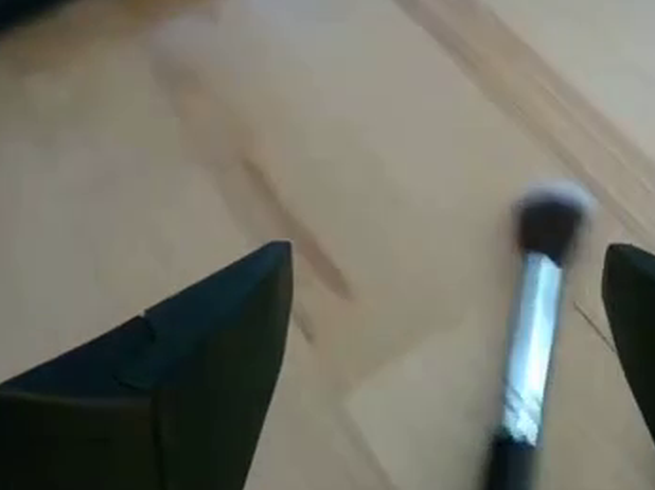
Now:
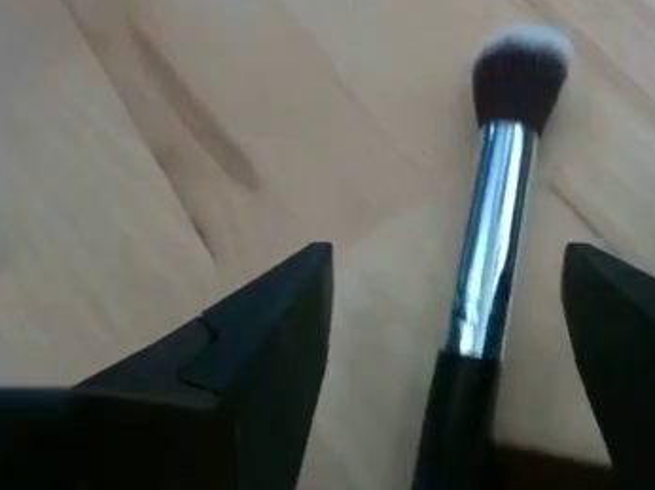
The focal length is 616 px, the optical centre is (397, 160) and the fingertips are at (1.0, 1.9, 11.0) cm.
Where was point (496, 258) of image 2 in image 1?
[537, 358]
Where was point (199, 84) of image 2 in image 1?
[301, 208]
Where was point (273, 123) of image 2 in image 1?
[360, 243]
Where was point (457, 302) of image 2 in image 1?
[503, 391]
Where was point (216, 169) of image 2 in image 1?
[316, 280]
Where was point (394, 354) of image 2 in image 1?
[451, 434]
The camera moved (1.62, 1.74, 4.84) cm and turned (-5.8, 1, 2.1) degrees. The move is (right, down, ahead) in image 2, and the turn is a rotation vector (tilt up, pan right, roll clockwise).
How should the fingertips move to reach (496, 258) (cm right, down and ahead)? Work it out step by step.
Same point in image 1: (537, 358)
Lens distortion: small, but there's too little parallax to triangulate reliably
Estimated depth ≈ 12.2 cm
Right of the camera = (x − centre x) × depth / focal length = (496 − 397) × 12.2 / 616 = 2.0 cm
Down from the camera = (y − centre y) × depth / focal length = (258 − 160) × 12.2 / 616 = 1.9 cm
From the fingertips = (right, down, depth) − fingertips = (2.0, 1.9, 12.2) − (1.0, 1.9, 11.0) = (1.0, 0.0, 1.2) cm
If I closed now, would that point be between the fingertips? maybe
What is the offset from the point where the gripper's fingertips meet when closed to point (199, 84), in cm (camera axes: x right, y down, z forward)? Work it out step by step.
Same point in image 1: (301, 208)
Lens distortion: small
With the camera's turn undone = (301, 208) rotated by (5.8, -1, -2.1) degrees = (291, 149)
Parallax in x = 291 − 199 = 92 px
Pixels from centre = 291 − 397 = -106 px
Depth = (focal length × move right − pixels from centre × move ahead) / parallax = (616 × 1.62 − (-106) × 4.84) / 92 = (997.92 − (-513.04)) / 92 = 1510.96 / 92 = 16.4 cm
Right of the camera = (x − centre x) × depth / focal length = (199 − 397) × 16.4 / 616 = -5.3 cm
Down from the camera = (y − centre y) × depth / focal length = (84 − 160) × 16.4 / 616 = -2.0 cm
From the fingertips = (right, down, depth) − fingertips = (-5.3, -2.0, 16.4) − (1.0, 1.9, 11.0) = (-6.3, -3.9, 5.4) cm
If I closed now, would that point be between the fingertips? no
